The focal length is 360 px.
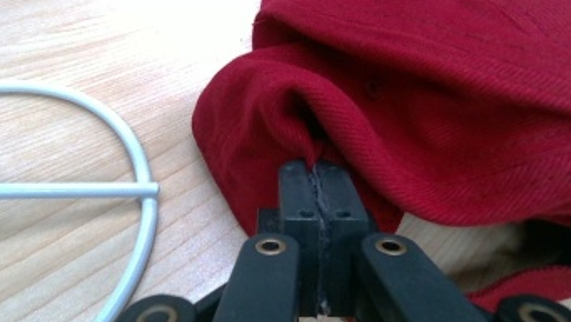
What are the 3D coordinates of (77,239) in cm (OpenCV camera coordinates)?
(-7.5, 2.8, 12.7)

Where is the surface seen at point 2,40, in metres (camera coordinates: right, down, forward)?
(-0.142, -0.061, 0.177)

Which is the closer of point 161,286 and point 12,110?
point 161,286

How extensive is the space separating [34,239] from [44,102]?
6.6 cm

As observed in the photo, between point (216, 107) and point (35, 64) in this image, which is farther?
point (35, 64)

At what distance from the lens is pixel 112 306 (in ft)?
0.37

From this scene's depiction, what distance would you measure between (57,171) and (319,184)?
0.366ft

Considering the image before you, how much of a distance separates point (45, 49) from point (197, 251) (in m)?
0.13

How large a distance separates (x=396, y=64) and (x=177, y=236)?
95 mm

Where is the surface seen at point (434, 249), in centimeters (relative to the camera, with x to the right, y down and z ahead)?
(5.9, 3.5, 14.4)

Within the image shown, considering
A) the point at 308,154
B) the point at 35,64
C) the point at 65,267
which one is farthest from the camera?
the point at 35,64

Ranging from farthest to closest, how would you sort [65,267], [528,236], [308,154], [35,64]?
[35,64]
[528,236]
[65,267]
[308,154]

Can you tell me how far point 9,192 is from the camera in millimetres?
114

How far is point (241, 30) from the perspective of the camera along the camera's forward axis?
20.3 cm

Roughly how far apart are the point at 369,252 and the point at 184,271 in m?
0.08

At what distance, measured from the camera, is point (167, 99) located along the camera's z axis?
16.9 cm

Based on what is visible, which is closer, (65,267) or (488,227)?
(65,267)

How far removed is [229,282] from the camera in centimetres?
6.1

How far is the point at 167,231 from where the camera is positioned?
0.438ft

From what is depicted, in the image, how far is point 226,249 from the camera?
13.3 cm

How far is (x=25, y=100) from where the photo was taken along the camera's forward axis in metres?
0.16

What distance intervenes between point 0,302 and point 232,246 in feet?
0.25

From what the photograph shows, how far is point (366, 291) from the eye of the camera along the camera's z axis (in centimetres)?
7.2
